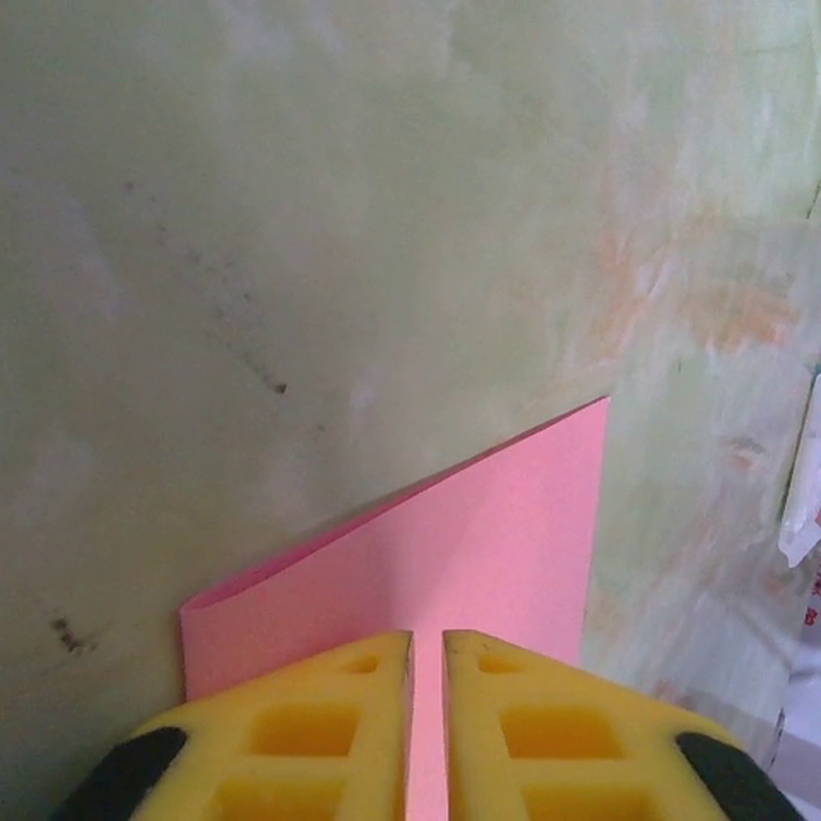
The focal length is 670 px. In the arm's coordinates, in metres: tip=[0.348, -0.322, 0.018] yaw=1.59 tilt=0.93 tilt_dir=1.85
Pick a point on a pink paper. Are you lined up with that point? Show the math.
Pink paper: pixel (484, 548)
Where the gripper would land if lowered straight down: (401, 607)
Offset right in the picture ~ 0.022 m
Offset up in the picture ~ 0.001 m
Picture right, in the arm's axes = (cos(yaw), sin(yaw)) = (cos(1.59), sin(1.59)) = (-0.019, 1.000)
Picture up, in the arm's axes = (-sin(yaw), cos(yaw)) = (-1.000, -0.019)
Move = offset right * picture right + offset up * picture up = 0.022 * (-0.019, 1.000) + 0.001 * (-1.000, -0.019) = (-0.001, 0.022) m
Target = tip + move = (0.348, -0.322) + (-0.001, 0.022) = (0.347, -0.300) m
Distance to move = sqrt((-0.001)**2 + 0.022**2) = 0.022 m
Lined up (within 0.02 m)? 0.022 >= 0.02, so no
